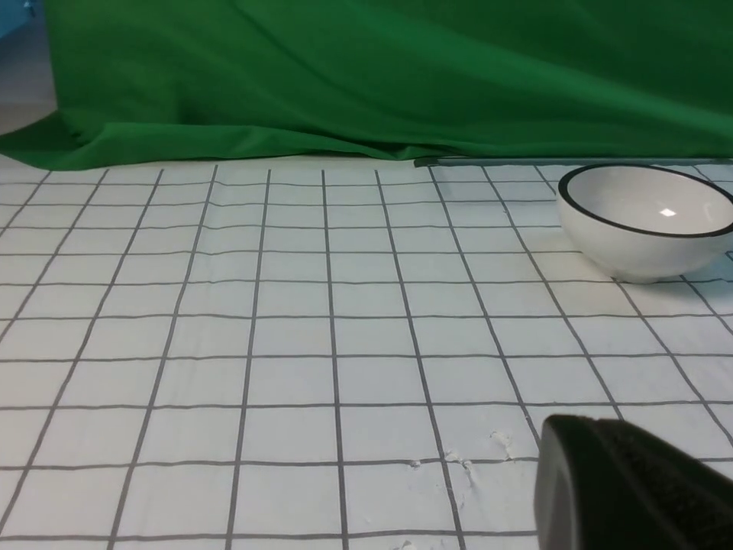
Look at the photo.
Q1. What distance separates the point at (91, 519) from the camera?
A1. 0.283 meters

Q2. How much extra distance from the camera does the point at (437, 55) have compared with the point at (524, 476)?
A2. 0.289 meters

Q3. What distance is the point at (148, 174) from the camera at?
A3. 0.593 meters

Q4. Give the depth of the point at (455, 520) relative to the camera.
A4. 0.293 meters

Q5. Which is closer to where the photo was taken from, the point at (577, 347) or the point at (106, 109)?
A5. the point at (577, 347)

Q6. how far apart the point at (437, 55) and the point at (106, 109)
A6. 0.297 meters

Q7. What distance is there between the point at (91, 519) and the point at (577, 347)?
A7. 0.273 meters

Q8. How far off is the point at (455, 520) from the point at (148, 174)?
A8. 0.421 meters

